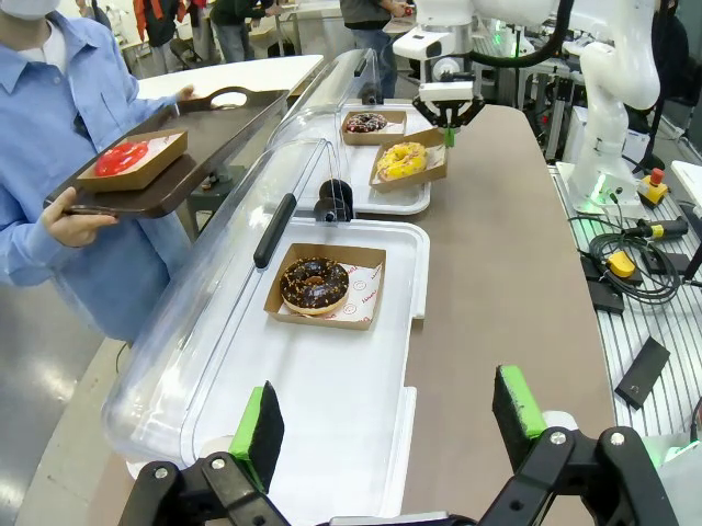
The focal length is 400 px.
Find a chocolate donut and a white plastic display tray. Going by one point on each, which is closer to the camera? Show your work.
Chocolate donut: pixel (315, 282), depth ≈ 54.3 cm
White plastic display tray: pixel (337, 378), depth ≈ 45.3 cm
Depths: 45.3 < 54.3
Closer to the camera: white plastic display tray
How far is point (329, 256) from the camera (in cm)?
59.4
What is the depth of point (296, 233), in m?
0.647
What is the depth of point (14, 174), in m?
0.421
